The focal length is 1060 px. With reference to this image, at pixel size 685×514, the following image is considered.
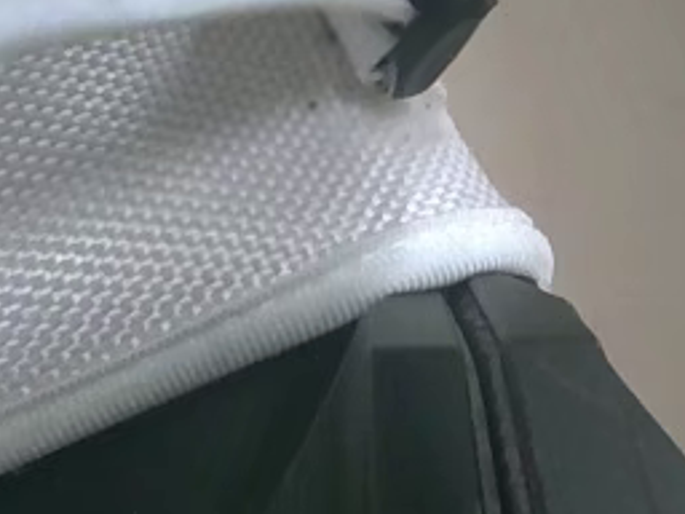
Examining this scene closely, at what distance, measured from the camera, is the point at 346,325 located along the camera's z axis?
0.09 metres

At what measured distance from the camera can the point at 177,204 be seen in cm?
8.9

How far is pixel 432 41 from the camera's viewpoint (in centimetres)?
8.7

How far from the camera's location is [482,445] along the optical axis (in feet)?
0.22

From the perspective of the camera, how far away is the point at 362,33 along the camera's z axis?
0.09 meters

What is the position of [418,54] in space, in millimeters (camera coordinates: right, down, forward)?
(6, -17, 88)

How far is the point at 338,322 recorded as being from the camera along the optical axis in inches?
3.43

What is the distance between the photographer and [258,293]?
0.280 ft

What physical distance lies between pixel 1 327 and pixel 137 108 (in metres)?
0.02

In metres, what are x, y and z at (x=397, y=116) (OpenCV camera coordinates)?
(0.005, -0.012, 0.094)

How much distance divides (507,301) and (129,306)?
30mm

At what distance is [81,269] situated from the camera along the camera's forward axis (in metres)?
0.09

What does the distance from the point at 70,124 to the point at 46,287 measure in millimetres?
14

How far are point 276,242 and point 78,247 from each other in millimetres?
17

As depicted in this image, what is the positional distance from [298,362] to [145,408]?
0.043ft

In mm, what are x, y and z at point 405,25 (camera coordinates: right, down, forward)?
(5, -19, 87)

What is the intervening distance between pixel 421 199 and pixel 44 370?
3.4 centimetres

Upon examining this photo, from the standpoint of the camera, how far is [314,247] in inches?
3.42
